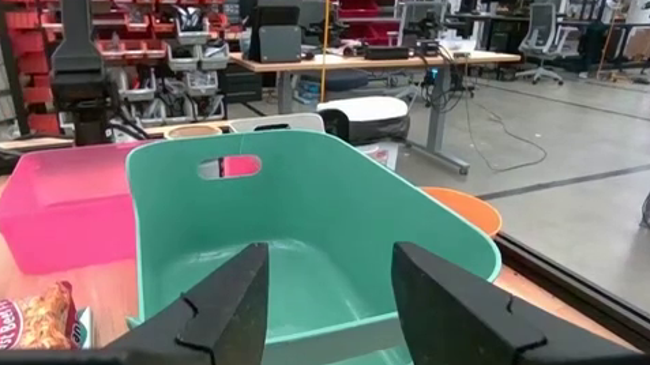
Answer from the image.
Measured from the camera, the spot at (202, 155) is 0.40 m away.
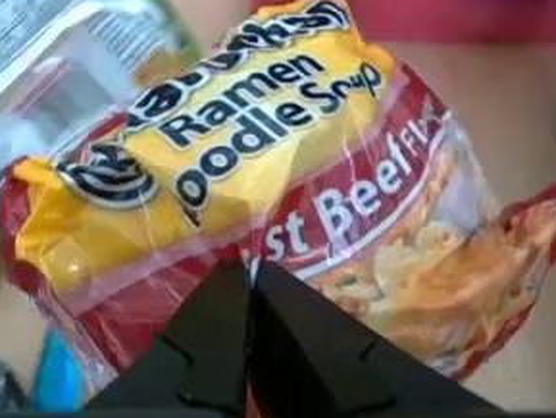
Measured from the camera, the spot at (424, 193) is 0.13 m away.
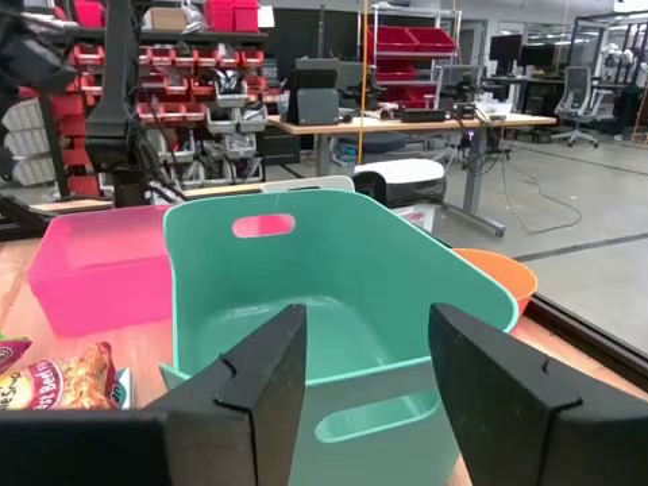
Measured from the camera, the spot at (355, 461) is 0.20 m away.
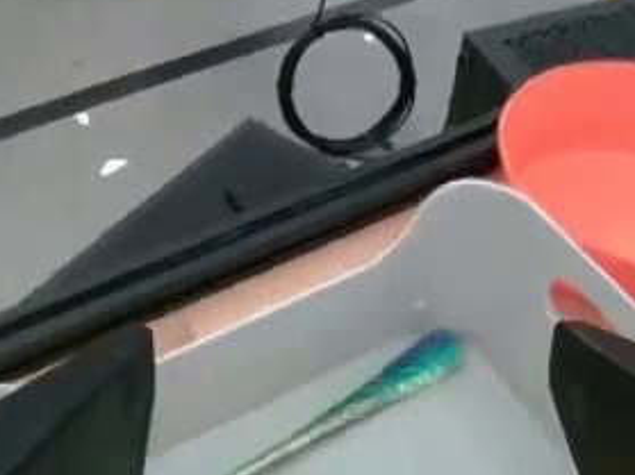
Measured from the camera, the spot at (620, 430) is 0.09 m away.
